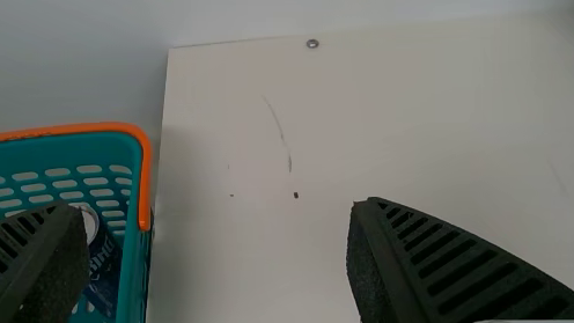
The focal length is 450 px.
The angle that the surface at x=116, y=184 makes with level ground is 84°.
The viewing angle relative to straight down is 36°.
